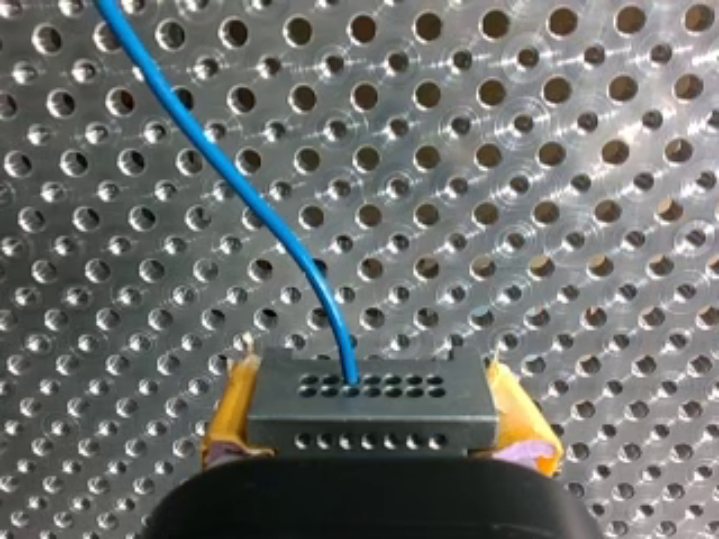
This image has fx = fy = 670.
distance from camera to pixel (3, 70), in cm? Roughly 22.2 cm.
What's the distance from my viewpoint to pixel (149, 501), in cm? Estimated at 29.1 cm.
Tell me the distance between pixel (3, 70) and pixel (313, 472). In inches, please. Best guess: 7.7 in.
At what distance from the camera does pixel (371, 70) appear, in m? Pixel (371, 70) sits about 0.215 m away.
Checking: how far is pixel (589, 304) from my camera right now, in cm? Close to 24.2 cm.
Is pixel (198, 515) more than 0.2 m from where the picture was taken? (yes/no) No.
